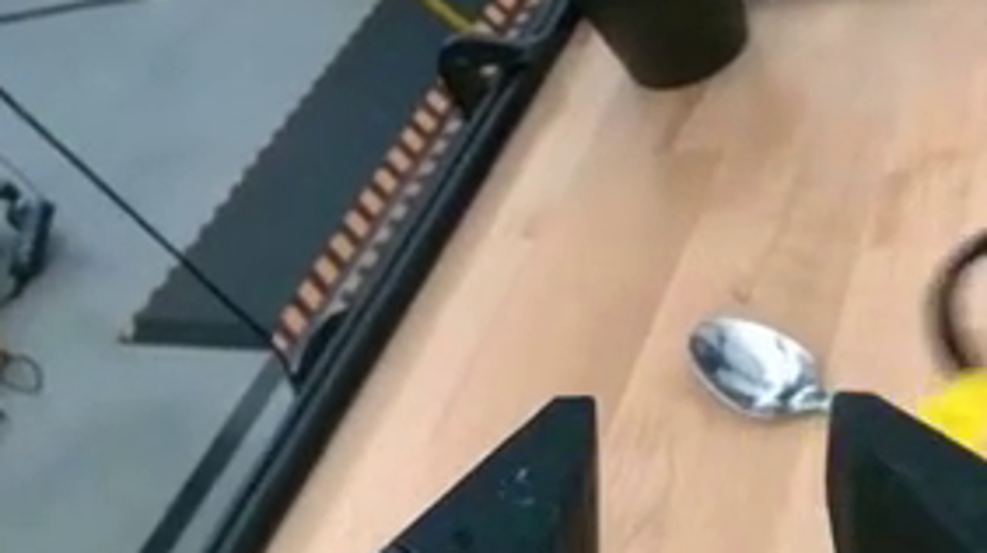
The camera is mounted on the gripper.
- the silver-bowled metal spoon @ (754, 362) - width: 5.1 centimeters.
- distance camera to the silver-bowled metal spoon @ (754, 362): 49.1 centimeters.
